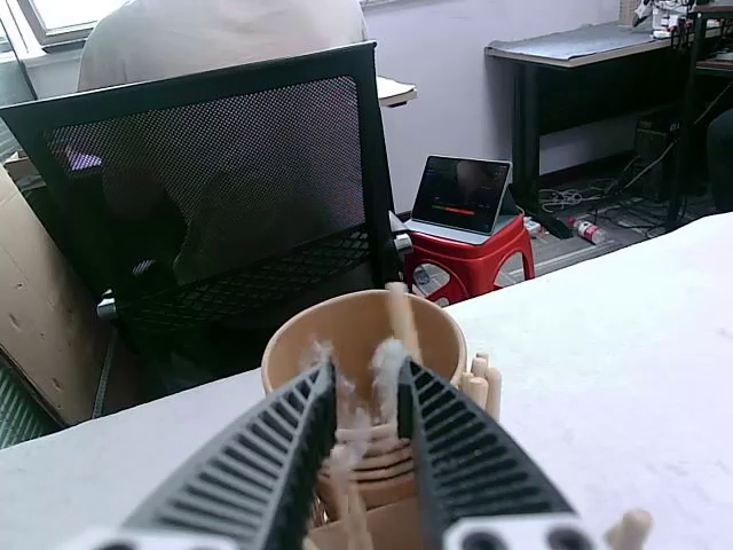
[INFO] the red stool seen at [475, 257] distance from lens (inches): 47.4
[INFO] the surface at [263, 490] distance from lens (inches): 3.6
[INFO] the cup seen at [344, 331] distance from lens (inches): 8.9
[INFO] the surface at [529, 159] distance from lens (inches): 84.9
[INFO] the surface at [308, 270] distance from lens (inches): 30.6
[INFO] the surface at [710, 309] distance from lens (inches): 16.5
